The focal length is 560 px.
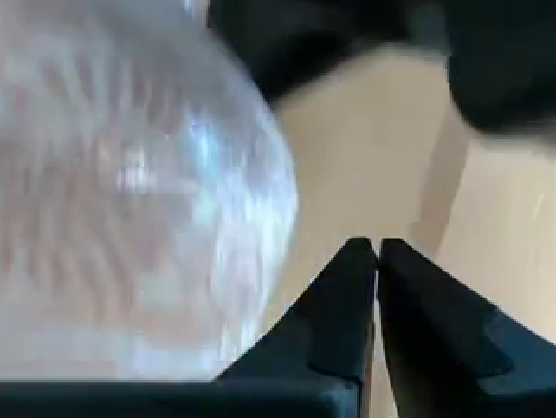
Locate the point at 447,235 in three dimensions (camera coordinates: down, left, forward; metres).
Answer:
(0.009, -0.062, 0.201)

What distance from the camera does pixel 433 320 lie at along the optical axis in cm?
7.1

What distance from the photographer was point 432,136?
0.21 meters

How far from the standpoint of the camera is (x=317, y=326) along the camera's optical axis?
0.230 feet

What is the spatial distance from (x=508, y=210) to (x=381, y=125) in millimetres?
60

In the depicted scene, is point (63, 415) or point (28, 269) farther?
point (28, 269)

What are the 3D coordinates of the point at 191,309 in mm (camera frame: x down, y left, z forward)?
(30, 26, 177)

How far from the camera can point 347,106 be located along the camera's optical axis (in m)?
0.20

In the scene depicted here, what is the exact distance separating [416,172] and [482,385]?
15.3cm

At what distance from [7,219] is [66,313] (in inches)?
1.25

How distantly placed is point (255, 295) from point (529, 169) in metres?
0.12

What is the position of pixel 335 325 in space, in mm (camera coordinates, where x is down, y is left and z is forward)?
(14, -7, 71)

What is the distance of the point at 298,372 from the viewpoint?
60 mm

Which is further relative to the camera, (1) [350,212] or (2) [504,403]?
(1) [350,212]

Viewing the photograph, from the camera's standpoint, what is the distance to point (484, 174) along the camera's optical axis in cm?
21.0

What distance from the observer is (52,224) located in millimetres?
172

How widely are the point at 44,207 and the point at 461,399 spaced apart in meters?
0.14

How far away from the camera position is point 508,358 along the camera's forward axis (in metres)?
0.06

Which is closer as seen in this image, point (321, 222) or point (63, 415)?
point (63, 415)

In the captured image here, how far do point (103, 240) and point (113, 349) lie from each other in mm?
32

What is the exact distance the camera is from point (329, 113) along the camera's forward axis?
200mm
